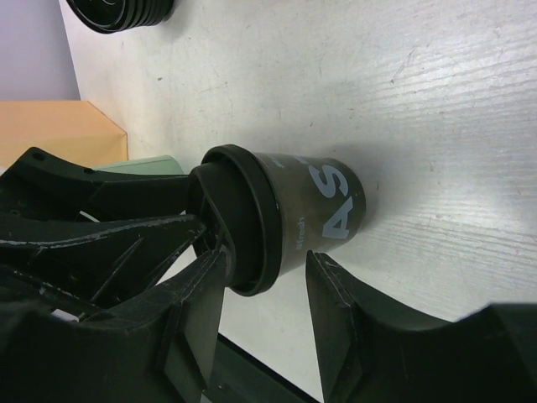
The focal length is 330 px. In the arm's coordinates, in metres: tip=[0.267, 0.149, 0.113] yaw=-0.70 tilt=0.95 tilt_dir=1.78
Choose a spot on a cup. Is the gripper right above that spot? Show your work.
Cup: pixel (310, 214)
Spot straight below the gripper: (293, 228)
Offset right in the picture ≈ -0.006 m, after correcting for the viewing angle (in raw pixels, the point is right of the landing spot)
Offset up in the picture ≈ 0.000 m
Picture right, in the arm's axes = (cos(yaw), sin(yaw)) = (cos(-0.70), sin(-0.70)) = (0.765, -0.644)
Picture up, in the arm's axes = (-sin(yaw), cos(yaw)) = (0.644, 0.765)
Move = offset right × picture right + offset up × picture up = -0.006 × (0.765, -0.644) + 0.000 × (0.644, 0.765) = (-0.005, 0.004) m
Target = tip + move = (0.267, 0.149) + (-0.005, 0.004) = (0.262, 0.153) m
Distance to move = √((-0.005)² + 0.004²) = 0.006 m
Lined up (within 0.02 m)? 0.006 < 0.02, so yes
